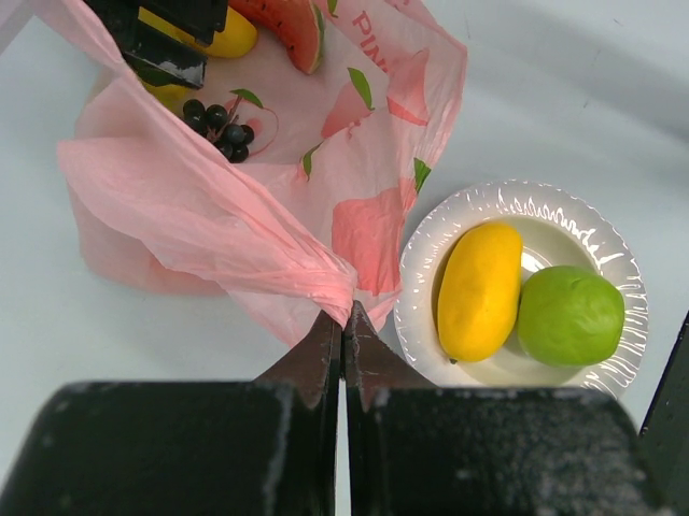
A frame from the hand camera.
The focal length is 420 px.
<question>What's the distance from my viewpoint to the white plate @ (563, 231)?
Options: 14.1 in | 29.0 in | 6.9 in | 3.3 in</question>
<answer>14.1 in</answer>
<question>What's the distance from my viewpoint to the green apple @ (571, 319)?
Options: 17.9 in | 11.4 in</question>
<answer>11.4 in</answer>
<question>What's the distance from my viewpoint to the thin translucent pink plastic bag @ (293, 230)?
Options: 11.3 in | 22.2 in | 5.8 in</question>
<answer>5.8 in</answer>
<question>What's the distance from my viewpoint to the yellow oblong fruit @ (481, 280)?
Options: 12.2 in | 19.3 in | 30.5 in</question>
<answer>12.2 in</answer>
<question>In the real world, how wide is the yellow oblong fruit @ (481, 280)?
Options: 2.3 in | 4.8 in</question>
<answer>2.3 in</answer>
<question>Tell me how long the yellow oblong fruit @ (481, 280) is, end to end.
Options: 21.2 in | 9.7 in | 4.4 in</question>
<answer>4.4 in</answer>
